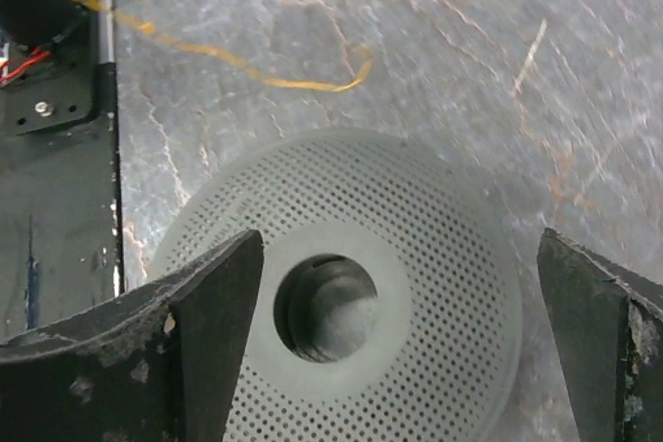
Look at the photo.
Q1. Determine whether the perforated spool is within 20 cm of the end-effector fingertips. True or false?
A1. True

